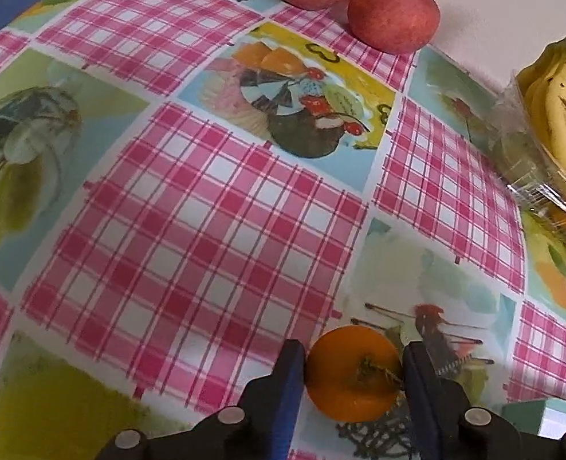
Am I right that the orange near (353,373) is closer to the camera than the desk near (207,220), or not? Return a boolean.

true

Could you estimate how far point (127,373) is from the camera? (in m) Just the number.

0.117

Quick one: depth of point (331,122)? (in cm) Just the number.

20.1

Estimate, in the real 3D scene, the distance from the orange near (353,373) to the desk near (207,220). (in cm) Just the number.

8.9

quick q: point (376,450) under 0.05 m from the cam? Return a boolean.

false

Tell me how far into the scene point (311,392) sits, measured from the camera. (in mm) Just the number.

111

